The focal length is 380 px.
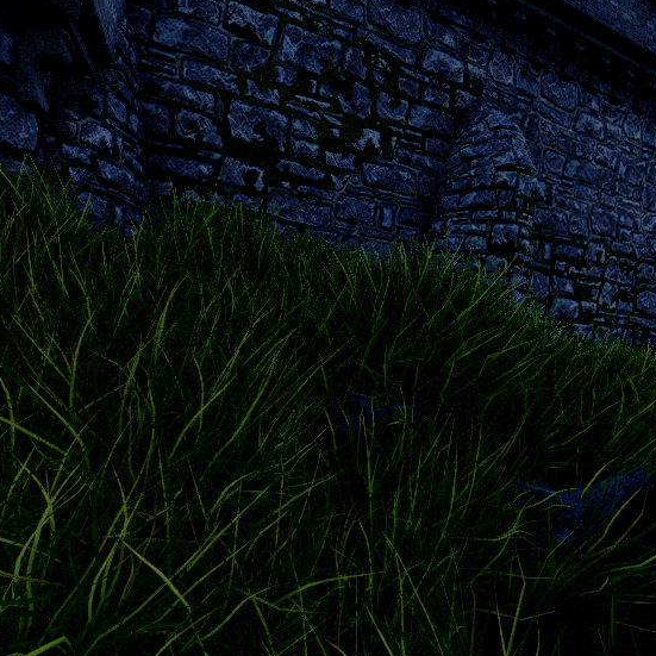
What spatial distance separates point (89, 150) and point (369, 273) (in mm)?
4607

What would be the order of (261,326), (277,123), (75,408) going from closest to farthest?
(75,408)
(261,326)
(277,123)

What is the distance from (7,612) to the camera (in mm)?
1132

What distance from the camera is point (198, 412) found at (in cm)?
146

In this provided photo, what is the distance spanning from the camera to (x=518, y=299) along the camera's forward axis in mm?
7497

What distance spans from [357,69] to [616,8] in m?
7.47

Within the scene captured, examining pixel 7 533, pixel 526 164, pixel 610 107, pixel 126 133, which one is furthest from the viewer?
pixel 610 107

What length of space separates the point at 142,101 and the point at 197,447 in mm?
6908

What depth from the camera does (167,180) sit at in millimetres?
6649

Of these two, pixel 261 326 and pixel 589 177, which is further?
pixel 589 177

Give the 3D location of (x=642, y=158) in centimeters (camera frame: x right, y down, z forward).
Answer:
(937, -505, 1065)

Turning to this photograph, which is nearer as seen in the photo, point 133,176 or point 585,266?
point 133,176

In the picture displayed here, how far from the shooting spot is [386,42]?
7612mm

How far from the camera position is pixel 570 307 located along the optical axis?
1036cm

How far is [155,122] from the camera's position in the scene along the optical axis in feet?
21.2

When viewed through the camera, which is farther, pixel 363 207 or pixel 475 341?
pixel 363 207

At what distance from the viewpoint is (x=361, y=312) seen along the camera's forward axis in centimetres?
275

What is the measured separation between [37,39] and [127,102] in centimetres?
194

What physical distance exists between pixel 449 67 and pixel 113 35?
262 inches

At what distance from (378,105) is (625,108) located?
8.00 metres

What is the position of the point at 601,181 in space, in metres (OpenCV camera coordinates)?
(7.75, -4.16, 10.20)

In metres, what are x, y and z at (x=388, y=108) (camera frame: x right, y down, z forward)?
(1.31, -4.68, 7.82)

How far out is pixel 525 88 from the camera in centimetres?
893
